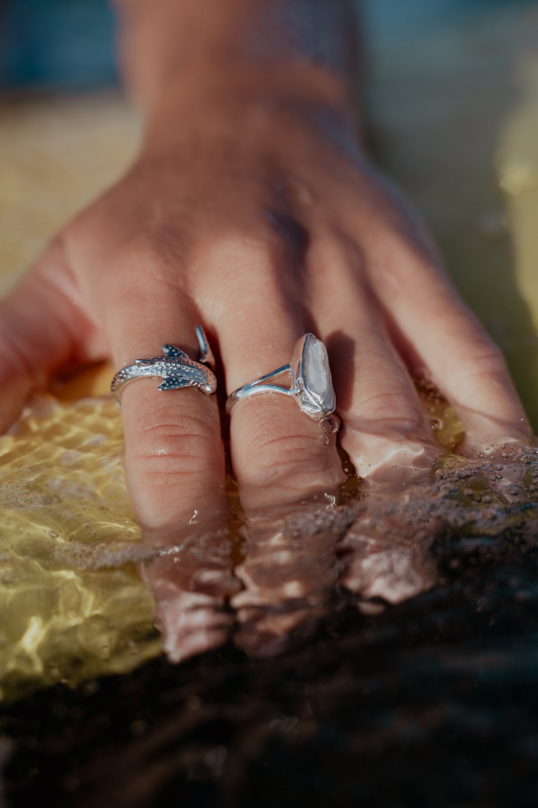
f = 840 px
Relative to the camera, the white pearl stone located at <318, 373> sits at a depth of 6.2 in.
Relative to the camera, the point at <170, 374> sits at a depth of 6.3 in.
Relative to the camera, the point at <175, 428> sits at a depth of 6.1 in.
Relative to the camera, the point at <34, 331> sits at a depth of 7.4 in.
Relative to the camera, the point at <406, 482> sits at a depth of 6.1 in.
